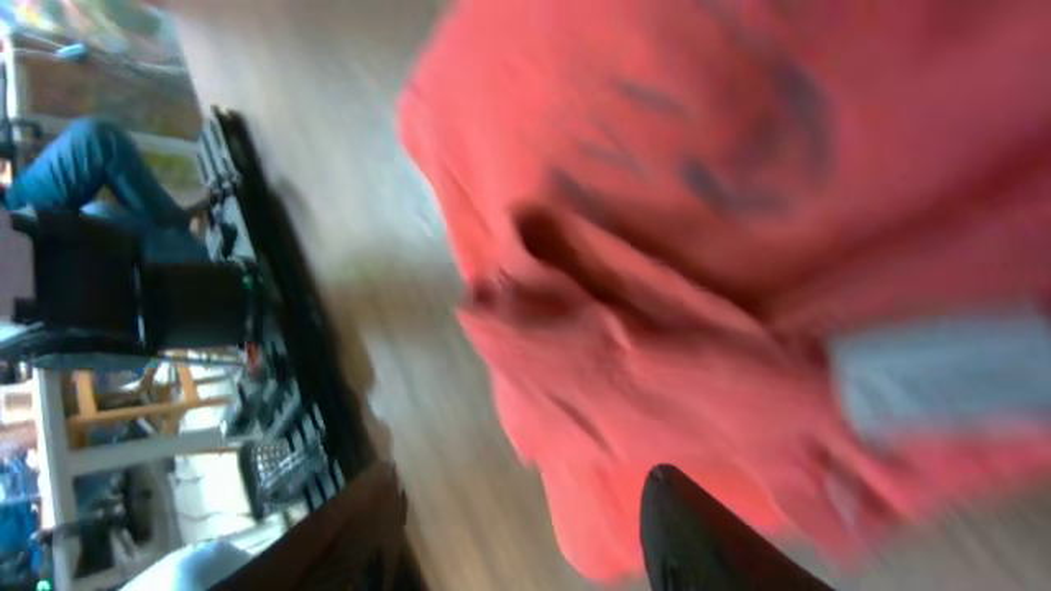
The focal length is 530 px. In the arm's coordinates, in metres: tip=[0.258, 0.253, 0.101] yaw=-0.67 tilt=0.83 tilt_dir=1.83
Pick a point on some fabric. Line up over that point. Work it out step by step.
Fabric: pixel (739, 178)
Where the gripper would land: (706, 418)
Gap right in the picture ≈ 0.012 m
Gap up in the picture ≈ 0.068 m
Picture right, in the arm's axes = (cos(yaw), sin(yaw)) = (cos(-0.67), sin(-0.67)) = (0.784, -0.621)
Picture up, in the arm's axes = (-sin(yaw), cos(yaw)) = (0.621, 0.784)
Move = gap right · picture right + gap up · picture up = 0.012 · (0.784, -0.621) + 0.068 · (0.621, 0.784) = (0.052, 0.046) m
New position = tip + move = (0.258, 0.253) + (0.052, 0.046) = (0.310, 0.299) m
Distance to move = √(0.052² + 0.046²) = 0.069 m
Lined up before the move (within 0.02 m)? 0.069 ≥ 0.02, so no
